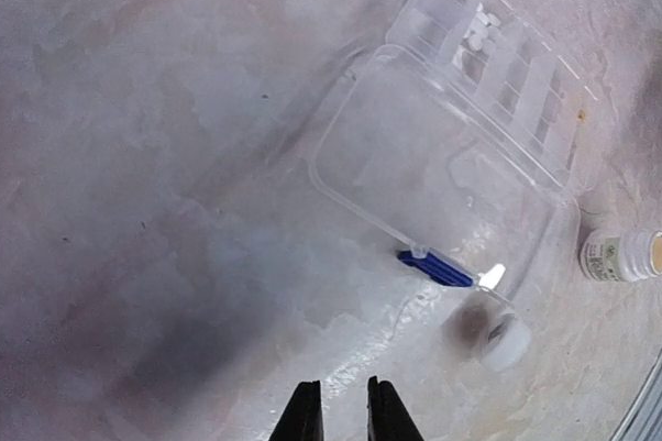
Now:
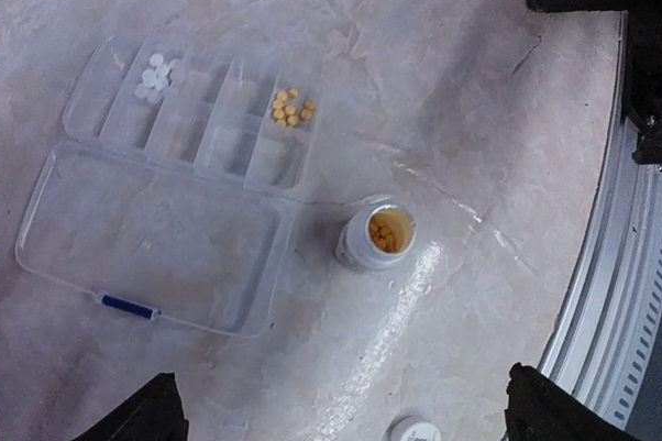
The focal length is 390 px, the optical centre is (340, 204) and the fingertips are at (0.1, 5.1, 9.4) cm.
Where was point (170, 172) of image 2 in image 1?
[483, 129]
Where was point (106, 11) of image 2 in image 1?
out of view
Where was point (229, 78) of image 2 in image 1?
[535, 59]
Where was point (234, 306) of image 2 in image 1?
[508, 284]
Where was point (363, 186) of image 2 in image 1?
[600, 202]
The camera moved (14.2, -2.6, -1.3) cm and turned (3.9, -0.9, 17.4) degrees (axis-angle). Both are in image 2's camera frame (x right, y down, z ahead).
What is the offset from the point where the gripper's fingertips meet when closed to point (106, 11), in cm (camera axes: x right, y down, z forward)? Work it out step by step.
In image 1: out of view, so can't triangulate
Depth ~ 19.2 cm
Right of the camera ~ -14.6 cm
Down from the camera ~ -12.1 cm
From the fingertips = (right, down, depth) - fingertips = (-14.6, -12.1, 19.2) - (0.1, 5.1, 9.4) = (-14.7, -17.2, 9.8) cm
Between the fingers? no
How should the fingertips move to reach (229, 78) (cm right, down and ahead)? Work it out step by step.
In image 1: (535, 59)
Lens distortion: too large to triangulate
Depth ~ 20.3 cm
Right of the camera ~ -6.2 cm
Down from the camera ~ -7.0 cm
From the fingertips = (right, down, depth) - fingertips = (-6.2, -7.0, 20.3) - (0.1, 5.1, 9.4) = (-6.3, -12.1, 10.9) cm
Between the fingers? no
